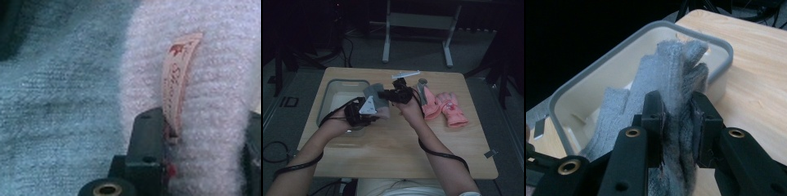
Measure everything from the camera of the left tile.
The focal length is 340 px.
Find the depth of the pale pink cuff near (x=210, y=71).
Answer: roughly 9.4 cm
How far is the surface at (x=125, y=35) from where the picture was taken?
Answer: roughly 12.9 cm
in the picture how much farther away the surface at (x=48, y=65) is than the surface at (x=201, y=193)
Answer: roughly 3.7 cm
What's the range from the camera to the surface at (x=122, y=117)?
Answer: roughly 11.0 cm
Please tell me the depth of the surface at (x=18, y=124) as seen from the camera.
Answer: roughly 11.1 cm
